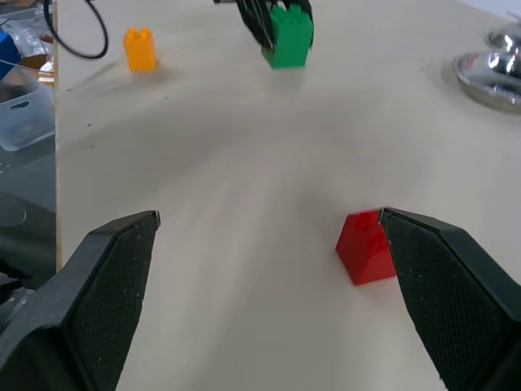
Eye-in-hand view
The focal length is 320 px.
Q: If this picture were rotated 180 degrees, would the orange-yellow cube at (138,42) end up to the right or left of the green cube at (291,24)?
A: right
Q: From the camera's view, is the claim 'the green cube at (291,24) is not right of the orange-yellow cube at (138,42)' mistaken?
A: yes
